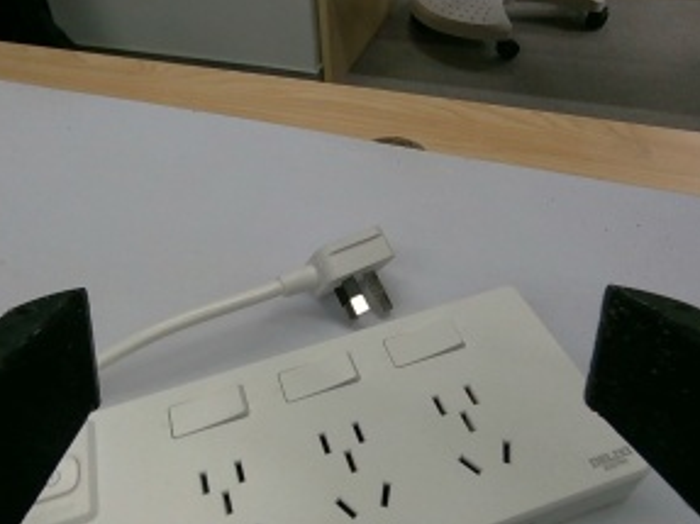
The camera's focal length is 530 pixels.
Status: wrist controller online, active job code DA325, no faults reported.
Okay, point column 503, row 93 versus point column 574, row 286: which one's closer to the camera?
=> Pretty sure it's point column 574, row 286.
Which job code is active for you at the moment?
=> The active job code is DA325.
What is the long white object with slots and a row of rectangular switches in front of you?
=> It is a power strip.
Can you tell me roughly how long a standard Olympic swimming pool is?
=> An Olympic swimming pool is 50 metres long.
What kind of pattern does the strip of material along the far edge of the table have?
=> Light wood grain
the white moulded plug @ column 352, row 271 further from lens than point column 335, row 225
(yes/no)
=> no
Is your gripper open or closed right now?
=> My gripper is open.
